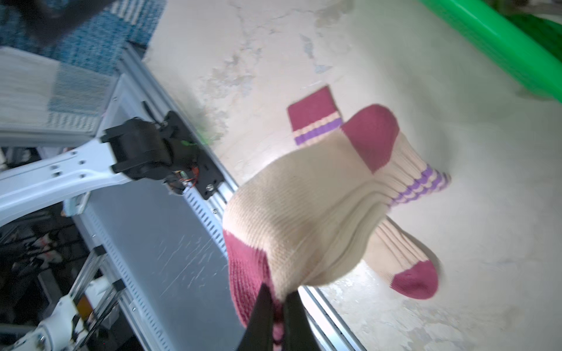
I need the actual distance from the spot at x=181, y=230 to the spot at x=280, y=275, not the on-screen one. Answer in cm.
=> 47.6 cm
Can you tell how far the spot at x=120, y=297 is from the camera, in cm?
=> 61.3 cm
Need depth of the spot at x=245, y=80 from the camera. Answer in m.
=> 0.370 m
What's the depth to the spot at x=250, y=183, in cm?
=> 9.5 cm
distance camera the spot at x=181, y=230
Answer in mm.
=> 478 mm
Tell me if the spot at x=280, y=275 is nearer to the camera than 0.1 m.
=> Yes
